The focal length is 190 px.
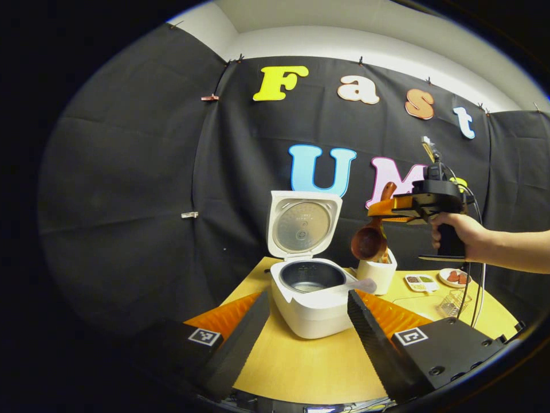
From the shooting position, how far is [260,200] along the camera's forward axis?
92.2 cm

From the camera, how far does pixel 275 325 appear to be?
44.1cm

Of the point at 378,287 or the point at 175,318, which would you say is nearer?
the point at 378,287

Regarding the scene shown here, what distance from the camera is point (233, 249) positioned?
1.00 m

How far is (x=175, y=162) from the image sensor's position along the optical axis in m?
0.79

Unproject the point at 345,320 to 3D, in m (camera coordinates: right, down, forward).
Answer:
(0.168, 0.337, 0.364)

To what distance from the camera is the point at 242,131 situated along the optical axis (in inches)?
35.14

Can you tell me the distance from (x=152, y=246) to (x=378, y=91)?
4.730 ft

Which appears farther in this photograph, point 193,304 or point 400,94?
point 193,304

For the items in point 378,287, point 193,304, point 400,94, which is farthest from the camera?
point 193,304

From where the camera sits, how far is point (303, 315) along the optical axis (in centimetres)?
34.3

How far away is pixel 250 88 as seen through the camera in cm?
85.5

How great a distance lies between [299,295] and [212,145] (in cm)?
92.0

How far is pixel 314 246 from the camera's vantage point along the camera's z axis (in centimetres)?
63.8

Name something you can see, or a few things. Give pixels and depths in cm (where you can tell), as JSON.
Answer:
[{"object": "rice cooker", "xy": [313, 298], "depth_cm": 36.4}, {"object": "chopstick holder", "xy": [377, 274], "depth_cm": 54.3}, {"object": "table", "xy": [304, 367]}]

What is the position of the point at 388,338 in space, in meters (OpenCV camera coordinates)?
(0.054, 0.079, 0.057)

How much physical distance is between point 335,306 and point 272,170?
748 mm

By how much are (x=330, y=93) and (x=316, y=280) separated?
1.02 m
